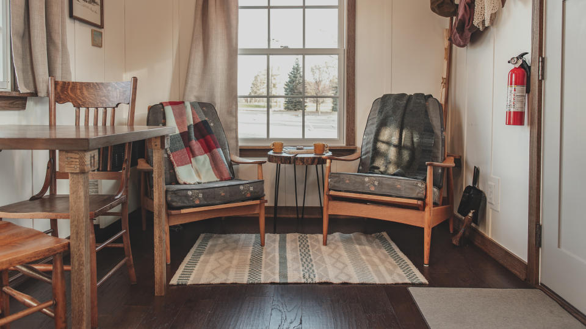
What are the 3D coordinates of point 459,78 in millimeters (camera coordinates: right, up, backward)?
(1273, 656, -3395)

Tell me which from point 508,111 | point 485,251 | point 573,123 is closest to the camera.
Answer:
point 573,123

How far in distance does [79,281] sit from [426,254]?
1909 millimetres

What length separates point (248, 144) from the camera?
380 cm

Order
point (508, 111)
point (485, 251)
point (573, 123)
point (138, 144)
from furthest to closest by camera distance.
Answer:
1. point (138, 144)
2. point (485, 251)
3. point (508, 111)
4. point (573, 123)

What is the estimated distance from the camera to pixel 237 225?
3.54 m

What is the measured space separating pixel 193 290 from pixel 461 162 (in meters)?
2.19

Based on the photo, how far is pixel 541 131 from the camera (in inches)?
87.6

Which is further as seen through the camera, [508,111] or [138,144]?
[138,144]

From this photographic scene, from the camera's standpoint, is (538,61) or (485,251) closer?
(538,61)

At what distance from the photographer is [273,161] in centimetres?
313

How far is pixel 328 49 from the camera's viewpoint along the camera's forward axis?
3.71 metres

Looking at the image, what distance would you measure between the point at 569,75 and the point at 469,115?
119cm

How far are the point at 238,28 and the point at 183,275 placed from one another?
2189 millimetres

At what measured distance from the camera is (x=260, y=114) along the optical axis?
12.4 feet

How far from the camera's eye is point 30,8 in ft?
7.64

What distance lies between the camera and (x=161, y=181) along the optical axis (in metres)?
2.10

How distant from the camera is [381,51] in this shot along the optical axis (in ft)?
12.0

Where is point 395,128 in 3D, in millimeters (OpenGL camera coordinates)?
(754, 263, -3270)

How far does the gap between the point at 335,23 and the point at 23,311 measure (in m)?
3.17

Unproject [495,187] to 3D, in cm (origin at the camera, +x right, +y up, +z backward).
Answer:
(125, -15, -274)

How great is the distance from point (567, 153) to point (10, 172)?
2.70 m

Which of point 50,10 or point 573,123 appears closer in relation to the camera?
point 573,123
